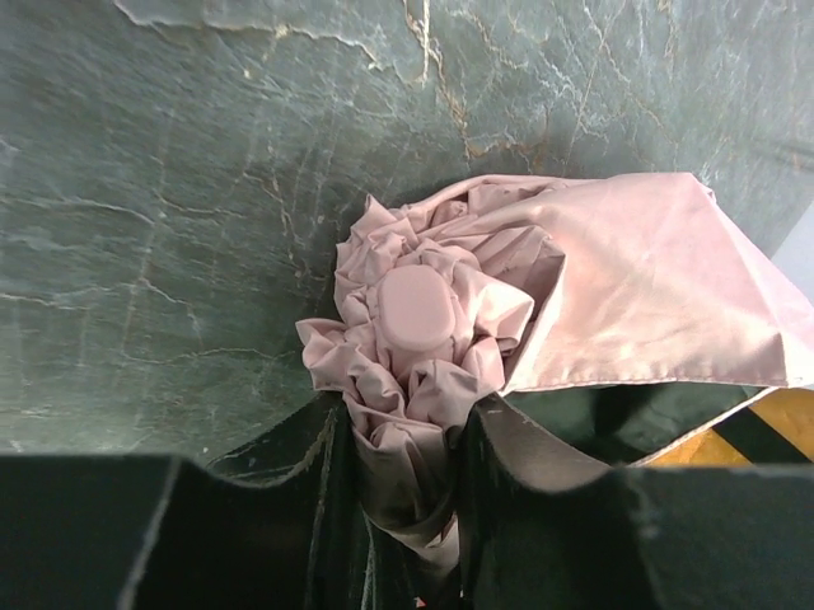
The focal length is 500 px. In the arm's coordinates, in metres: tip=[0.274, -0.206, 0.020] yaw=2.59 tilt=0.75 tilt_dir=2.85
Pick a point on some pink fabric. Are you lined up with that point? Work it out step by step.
Pink fabric: pixel (617, 280)
Going straight down, the gripper lands at: (373, 343)
Gap right in the picture ≈ 0.048 m
Gap up in the picture ≈ 0.028 m
Picture right, in the arm's axes = (cos(yaw), sin(yaw)) = (cos(2.59), sin(2.59)) = (-0.852, 0.524)
Picture up, in the arm's axes = (-sin(yaw), cos(yaw)) = (-0.524, -0.852)
Move = gap right · picture right + gap up · picture up = 0.048 · (-0.852, 0.524) + 0.028 · (-0.524, -0.852) = (-0.056, 0.001) m
Goal = tip + move = (0.274, -0.206) + (-0.056, 0.001) = (0.218, -0.205) m
Distance to move = √((-0.056)² + 0.001²) = 0.056 m
Lined up (within 0.02 m)? 0.056 ≥ 0.02, so no
